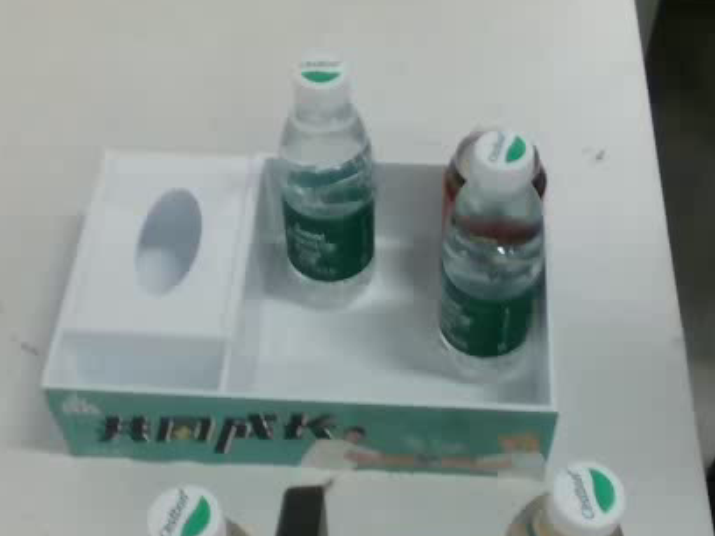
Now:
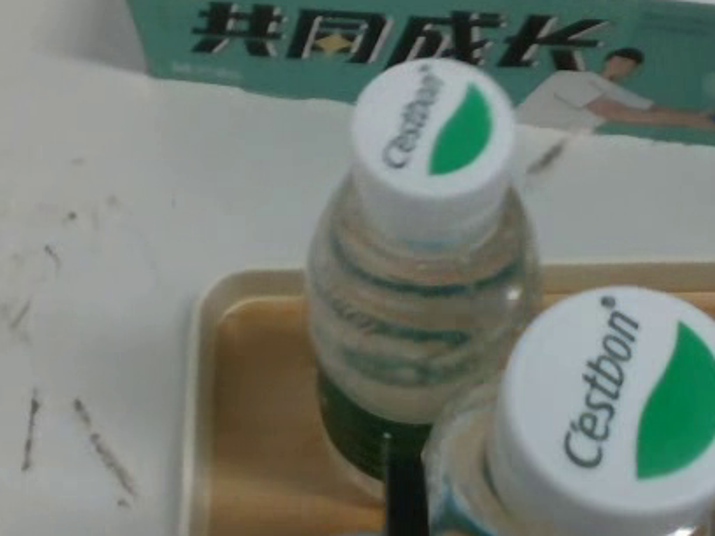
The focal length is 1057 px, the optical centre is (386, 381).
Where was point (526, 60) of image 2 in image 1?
[299, 435]
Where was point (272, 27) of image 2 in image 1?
[145, 427]
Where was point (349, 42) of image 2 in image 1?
[192, 432]
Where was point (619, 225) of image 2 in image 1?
[369, 527]
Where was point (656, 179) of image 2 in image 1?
[392, 496]
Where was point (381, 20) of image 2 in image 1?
[208, 420]
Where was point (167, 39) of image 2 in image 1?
[81, 437]
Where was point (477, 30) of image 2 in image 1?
[265, 423]
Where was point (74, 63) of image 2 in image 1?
[22, 452]
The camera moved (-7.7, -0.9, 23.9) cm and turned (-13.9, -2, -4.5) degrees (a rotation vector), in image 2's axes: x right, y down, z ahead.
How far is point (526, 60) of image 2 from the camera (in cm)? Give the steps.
Match in image 1: (299, 435)
Lens distortion: small
Without the rotation = (299, 435) rotated by (13.9, 2, 4.5) degrees = (341, 171)
Parallax in x = 341 - 526 = -185 px
Pixels from centre = 341 - 386 = -45 px
Depth = (focal length * move right - pixels from centre * move ahead) / parallax = (1057 * (-7.7) - (-45) * 23.9) / (-185) = (-8138.9 - (-1075.5)) / (-185) = -7063.4 / (-185) = 38.2 cm
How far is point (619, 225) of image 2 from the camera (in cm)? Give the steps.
Match in image 1: (369, 527)
Lens distortion: small
Without the rotation = (369, 527) rotated by (13.9, 2, 4.5) degrees = (405, 269)
Parallax in x = 405 - 619 = -214 px
Pixels from centre = 405 - 386 = 19 px
Depth = (focal length * move right - pixels from centre * move ahead) / parallax = (1057 * (-7.7) - 19 * 23.9) / (-214) = (-8138.9 - 454.1) / (-214) = -8593 / (-214) = 40.2 cm
